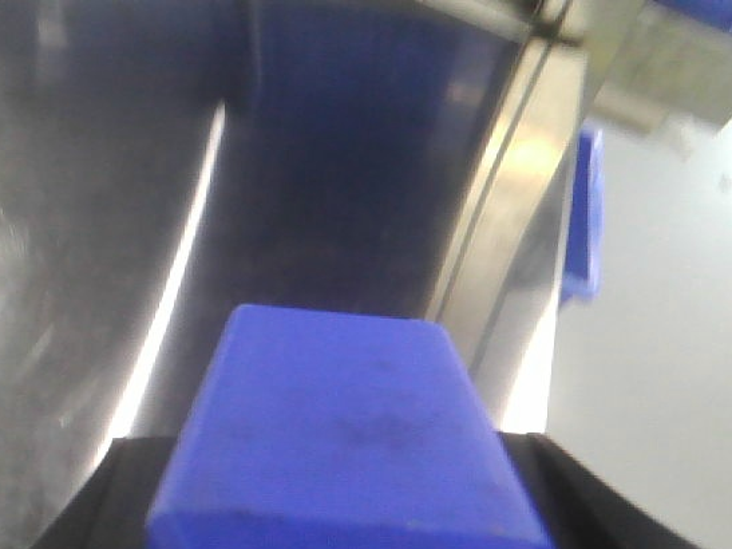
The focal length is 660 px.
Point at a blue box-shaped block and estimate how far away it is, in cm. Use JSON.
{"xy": [340, 481], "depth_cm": 7.3}
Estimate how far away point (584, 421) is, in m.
1.425
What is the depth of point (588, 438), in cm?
142.0
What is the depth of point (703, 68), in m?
0.521
